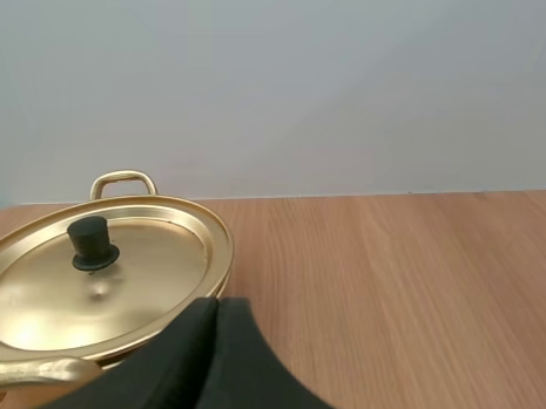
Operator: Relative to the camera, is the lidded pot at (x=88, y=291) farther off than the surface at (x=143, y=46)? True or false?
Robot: false
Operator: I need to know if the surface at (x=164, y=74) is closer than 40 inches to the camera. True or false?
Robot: true
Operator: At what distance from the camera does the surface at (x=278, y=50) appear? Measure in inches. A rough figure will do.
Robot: 17 inches
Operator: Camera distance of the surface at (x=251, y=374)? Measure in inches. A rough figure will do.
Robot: 3 inches
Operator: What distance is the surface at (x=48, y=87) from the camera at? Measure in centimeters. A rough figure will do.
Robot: 45 centimeters
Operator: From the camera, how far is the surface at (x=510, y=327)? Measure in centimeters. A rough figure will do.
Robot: 31 centimeters
